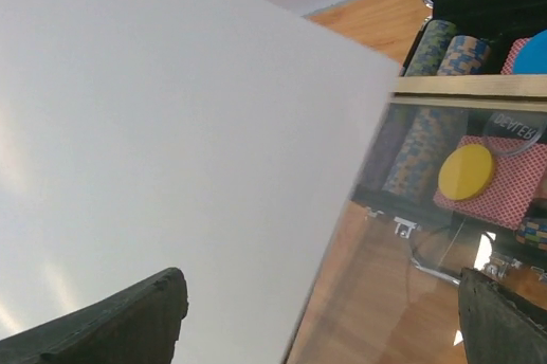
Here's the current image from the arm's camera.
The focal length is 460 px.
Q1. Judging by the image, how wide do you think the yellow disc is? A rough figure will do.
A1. 5 centimetres.

